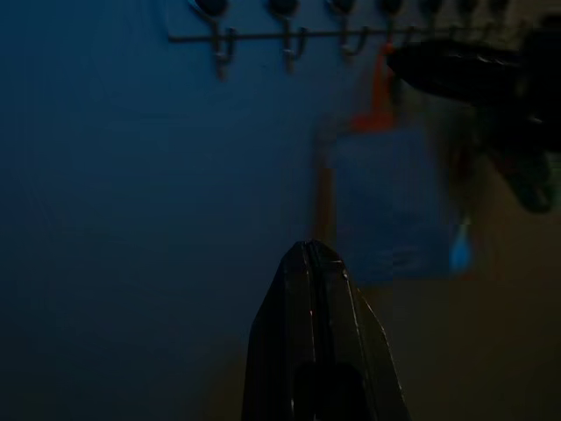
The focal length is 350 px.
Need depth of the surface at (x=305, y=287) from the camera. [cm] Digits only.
8.2
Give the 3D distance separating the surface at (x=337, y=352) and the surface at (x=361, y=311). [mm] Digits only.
12
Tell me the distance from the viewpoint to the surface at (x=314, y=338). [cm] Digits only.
7.1
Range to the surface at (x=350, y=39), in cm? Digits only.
22.7
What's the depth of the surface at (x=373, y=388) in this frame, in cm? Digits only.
6.4
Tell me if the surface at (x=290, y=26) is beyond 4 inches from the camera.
yes
